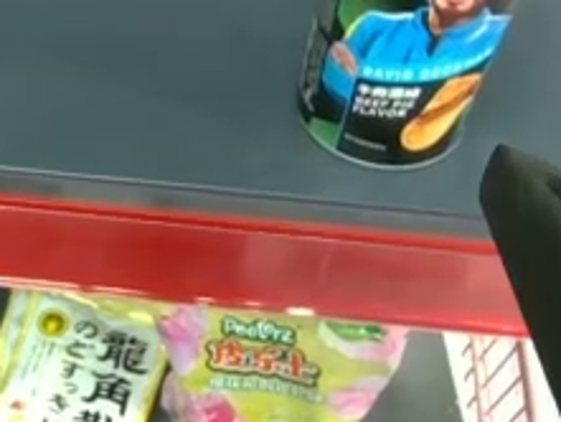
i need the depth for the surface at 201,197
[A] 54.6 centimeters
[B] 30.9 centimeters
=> [B]
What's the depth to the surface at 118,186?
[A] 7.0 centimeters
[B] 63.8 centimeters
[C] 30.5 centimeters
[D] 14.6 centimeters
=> [C]
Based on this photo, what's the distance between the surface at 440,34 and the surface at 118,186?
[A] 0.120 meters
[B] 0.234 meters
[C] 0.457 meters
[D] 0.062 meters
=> [A]
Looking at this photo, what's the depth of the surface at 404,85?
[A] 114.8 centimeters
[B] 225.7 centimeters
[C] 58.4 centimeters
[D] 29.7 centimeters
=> [D]
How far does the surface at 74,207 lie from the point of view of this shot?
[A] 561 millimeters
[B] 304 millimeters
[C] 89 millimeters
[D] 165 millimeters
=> [B]
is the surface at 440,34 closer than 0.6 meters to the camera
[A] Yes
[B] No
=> [A]
